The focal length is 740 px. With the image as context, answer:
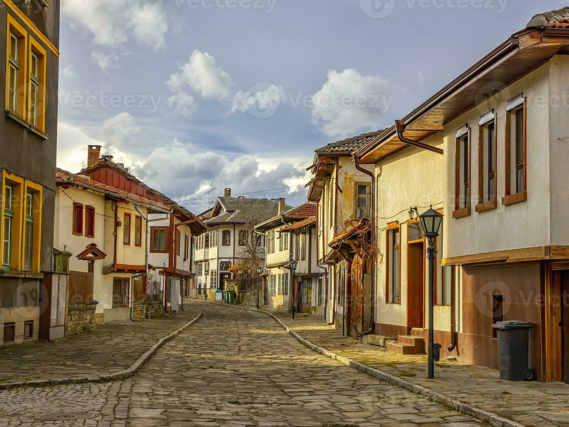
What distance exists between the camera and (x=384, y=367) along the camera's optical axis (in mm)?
14536

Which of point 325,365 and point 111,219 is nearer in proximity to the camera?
point 325,365

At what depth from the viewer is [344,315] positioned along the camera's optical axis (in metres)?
24.4

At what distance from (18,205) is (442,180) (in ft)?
32.2

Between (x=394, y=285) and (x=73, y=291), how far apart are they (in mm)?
10170

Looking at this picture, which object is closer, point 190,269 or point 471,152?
point 471,152

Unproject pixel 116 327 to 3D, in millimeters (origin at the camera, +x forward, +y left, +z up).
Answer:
(27656, 6249, -4234)

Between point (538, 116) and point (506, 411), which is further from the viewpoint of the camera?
point (538, 116)

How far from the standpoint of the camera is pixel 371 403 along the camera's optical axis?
10.4 meters

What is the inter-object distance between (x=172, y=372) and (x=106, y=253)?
1756 cm

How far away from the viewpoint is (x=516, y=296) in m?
13.1

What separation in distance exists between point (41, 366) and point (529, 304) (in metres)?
8.66

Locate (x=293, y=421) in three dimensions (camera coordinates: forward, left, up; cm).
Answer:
(883, -10, -248)

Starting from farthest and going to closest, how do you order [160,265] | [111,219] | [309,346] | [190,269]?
[190,269] > [160,265] > [111,219] > [309,346]

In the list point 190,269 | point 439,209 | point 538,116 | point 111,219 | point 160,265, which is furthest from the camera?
point 190,269

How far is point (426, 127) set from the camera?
671 inches

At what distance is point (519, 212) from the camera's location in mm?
12431

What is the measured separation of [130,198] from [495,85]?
20.4 meters

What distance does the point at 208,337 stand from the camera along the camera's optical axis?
24.7 m

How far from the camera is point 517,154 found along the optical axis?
42.0 ft

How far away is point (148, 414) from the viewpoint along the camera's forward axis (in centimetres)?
902

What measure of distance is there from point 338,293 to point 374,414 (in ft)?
65.4

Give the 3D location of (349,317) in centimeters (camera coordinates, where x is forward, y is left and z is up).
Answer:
(2400, -210, -337)
